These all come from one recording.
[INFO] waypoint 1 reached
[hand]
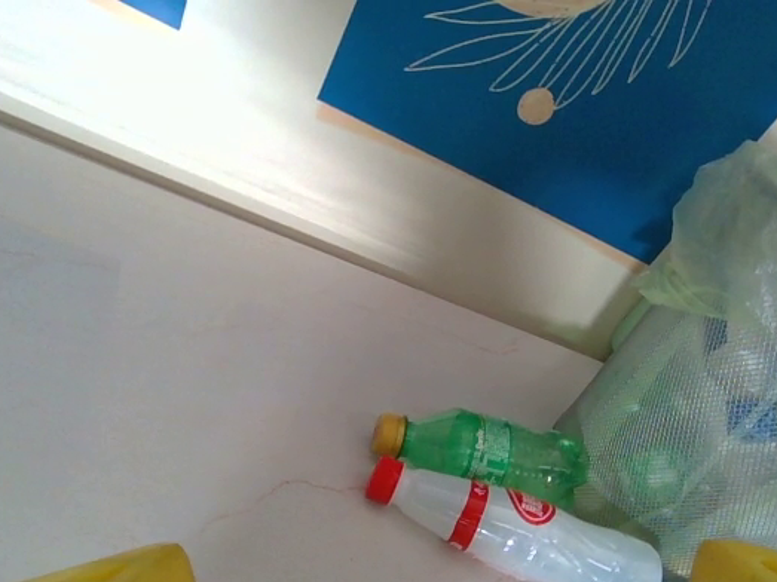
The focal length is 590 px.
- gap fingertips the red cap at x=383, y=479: 29.1cm.
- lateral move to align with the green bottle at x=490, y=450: Right by 3.8cm.
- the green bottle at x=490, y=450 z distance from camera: 41.0cm.
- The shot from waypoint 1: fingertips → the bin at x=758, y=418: 33.4cm.
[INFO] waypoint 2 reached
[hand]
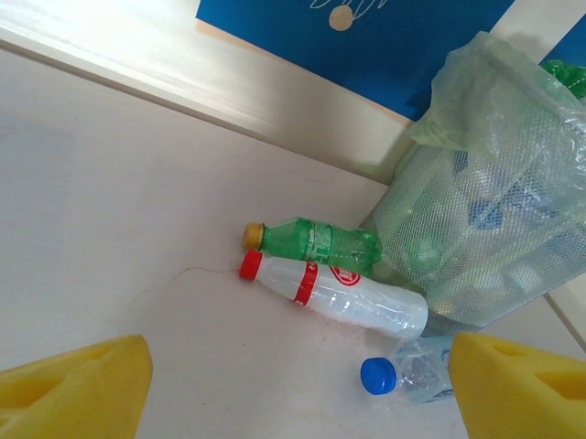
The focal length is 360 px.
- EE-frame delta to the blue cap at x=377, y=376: Right by 7.4cm, down by 20.1cm, forward by 16.5cm.
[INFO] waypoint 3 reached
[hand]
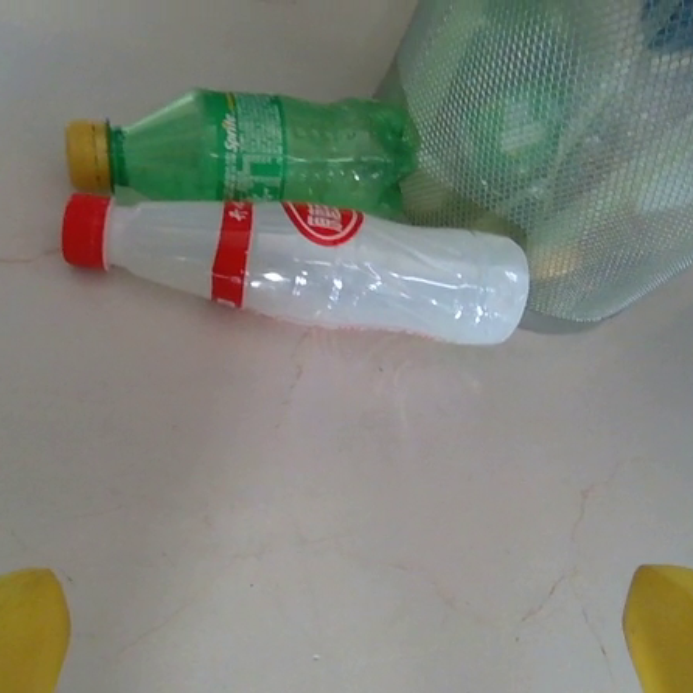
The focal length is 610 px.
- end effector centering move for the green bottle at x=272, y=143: Left by 3.1cm, up by 4.6cm.
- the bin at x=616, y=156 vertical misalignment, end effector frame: Up by 4.3cm.
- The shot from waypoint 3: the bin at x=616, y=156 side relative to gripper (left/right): Right.
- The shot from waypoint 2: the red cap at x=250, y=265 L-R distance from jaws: Left by 4.7cm.
